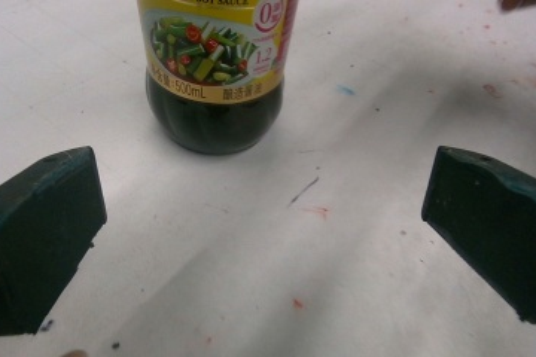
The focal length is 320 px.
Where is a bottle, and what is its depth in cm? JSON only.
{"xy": [215, 40], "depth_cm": 10.8}
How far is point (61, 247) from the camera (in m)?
0.067
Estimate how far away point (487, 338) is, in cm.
11.7
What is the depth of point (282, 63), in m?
0.133
